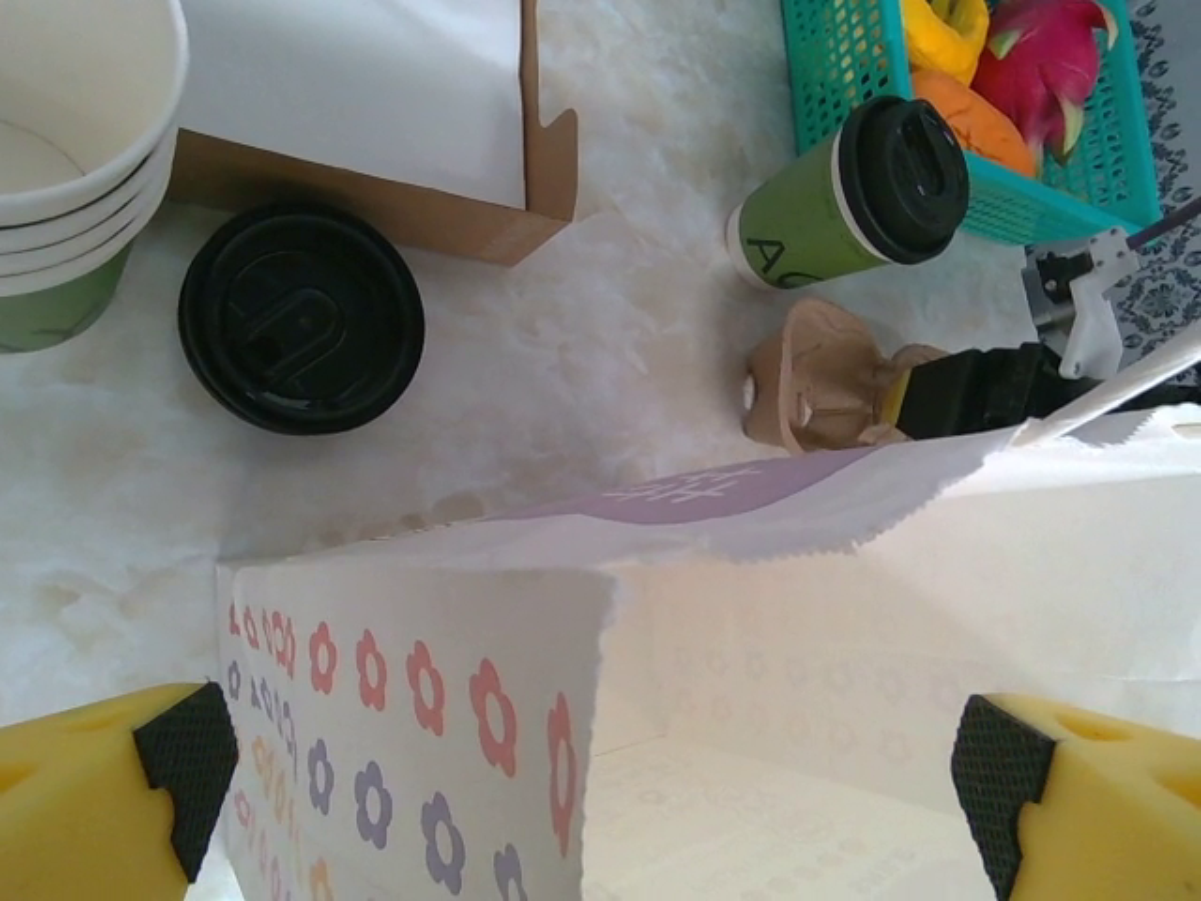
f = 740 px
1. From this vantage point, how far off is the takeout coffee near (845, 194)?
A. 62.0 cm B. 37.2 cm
B
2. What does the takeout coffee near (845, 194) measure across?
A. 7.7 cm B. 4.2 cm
A
